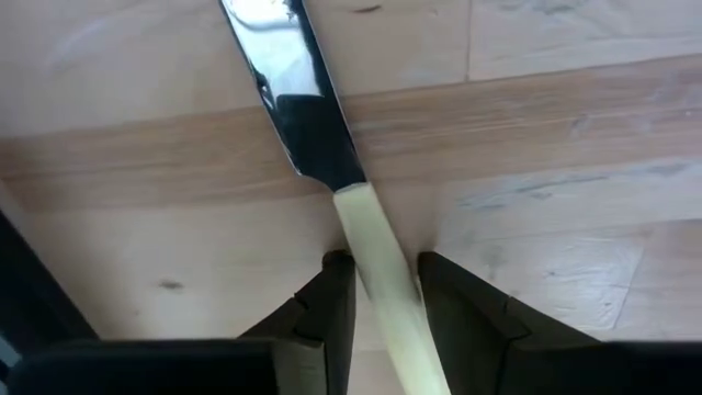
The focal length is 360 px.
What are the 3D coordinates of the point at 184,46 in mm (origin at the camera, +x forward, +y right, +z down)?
(70, -33, -31)

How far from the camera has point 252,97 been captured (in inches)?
2.98

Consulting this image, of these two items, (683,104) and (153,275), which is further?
(153,275)

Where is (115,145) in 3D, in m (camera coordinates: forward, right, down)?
(0.084, -0.057, -0.013)

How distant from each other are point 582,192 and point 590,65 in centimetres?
3.4

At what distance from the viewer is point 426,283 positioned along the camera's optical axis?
0.10m

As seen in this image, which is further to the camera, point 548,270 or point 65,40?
point 548,270

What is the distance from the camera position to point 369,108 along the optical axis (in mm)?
79

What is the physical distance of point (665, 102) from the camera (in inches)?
3.21

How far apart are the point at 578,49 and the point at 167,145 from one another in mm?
94

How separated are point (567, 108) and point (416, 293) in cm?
6.2

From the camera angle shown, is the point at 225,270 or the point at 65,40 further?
the point at 225,270

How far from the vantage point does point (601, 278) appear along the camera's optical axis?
113 millimetres

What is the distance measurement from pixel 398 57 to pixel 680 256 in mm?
108

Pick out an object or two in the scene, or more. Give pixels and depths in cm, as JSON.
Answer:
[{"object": "slim knife", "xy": [330, 155], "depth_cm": 8.1}]

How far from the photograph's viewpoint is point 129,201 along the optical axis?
93 mm

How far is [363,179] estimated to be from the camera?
3.37 inches

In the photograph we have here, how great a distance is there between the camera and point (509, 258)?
0.352 feet
